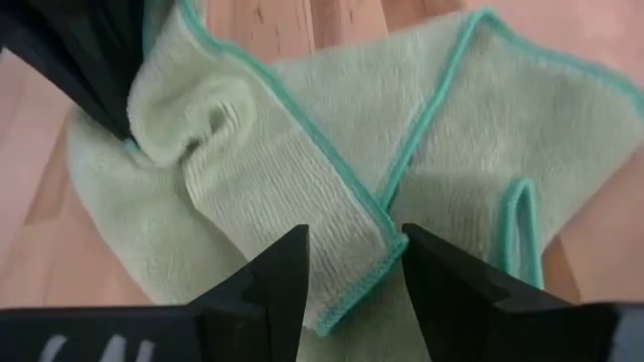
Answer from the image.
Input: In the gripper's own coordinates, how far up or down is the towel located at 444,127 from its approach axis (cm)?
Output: 2.7 up
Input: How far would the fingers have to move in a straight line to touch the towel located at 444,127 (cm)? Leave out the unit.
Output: 7.1
